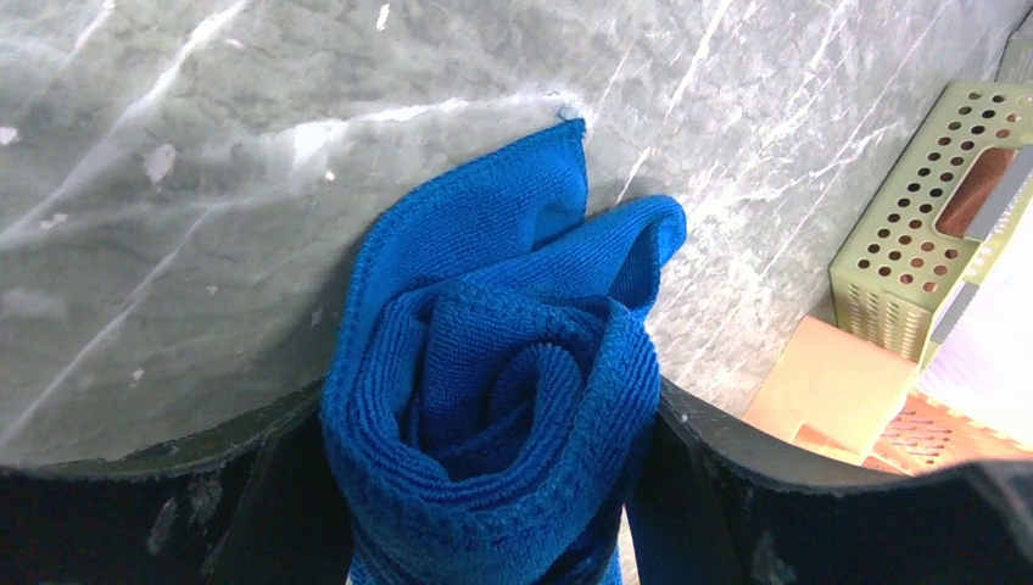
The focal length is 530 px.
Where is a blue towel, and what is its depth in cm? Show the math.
Location: (492, 390)
Opposite edges: (340, 330), (660, 383)
Span in pixels = √((660 - 340)² + (383 - 330)²) = 324 px
Real span ≈ 6.8 cm
Depth = focal length × real span / span in pixels = 530 × 6.8 / 324 = 11.1 cm
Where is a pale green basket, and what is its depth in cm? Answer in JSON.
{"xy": [909, 271], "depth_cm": 39.9}
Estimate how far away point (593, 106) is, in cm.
16.4
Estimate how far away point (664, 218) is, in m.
0.195
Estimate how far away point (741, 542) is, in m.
0.061
